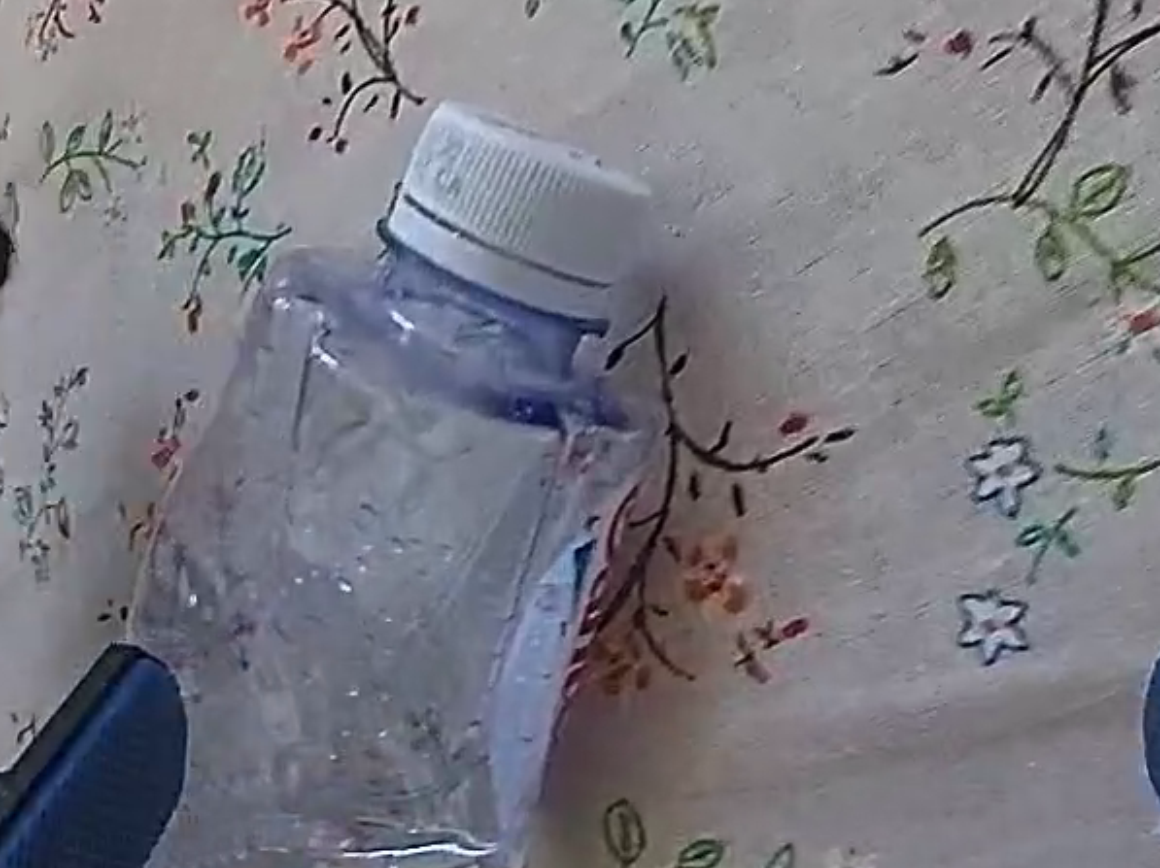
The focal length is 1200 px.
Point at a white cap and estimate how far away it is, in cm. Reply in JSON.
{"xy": [510, 210], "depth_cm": 14.4}
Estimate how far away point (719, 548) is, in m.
0.164
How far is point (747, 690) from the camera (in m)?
0.158
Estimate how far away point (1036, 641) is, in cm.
13.7
